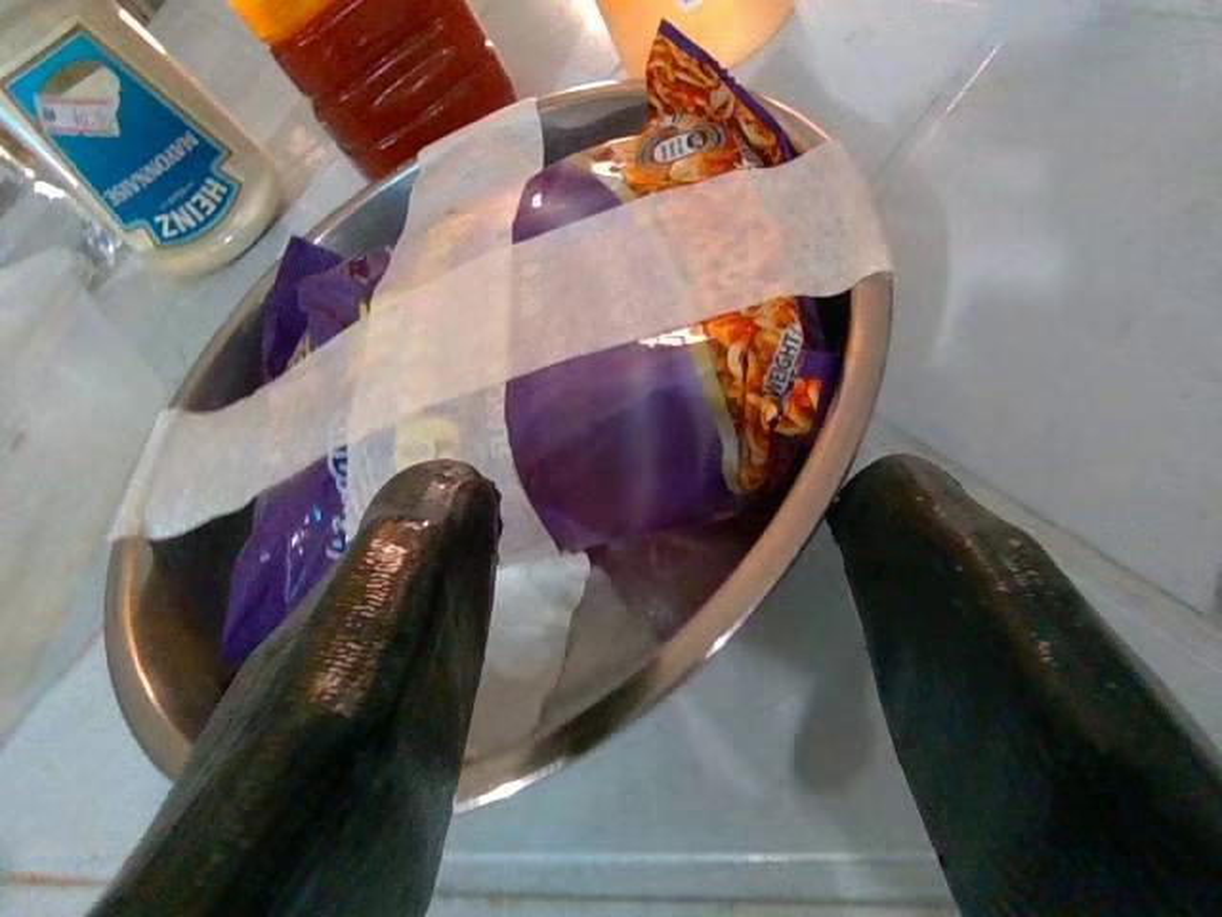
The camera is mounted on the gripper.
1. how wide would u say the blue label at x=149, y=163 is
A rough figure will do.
4 centimetres
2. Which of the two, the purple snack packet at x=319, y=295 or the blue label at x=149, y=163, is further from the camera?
the blue label
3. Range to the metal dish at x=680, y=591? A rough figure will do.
12 centimetres
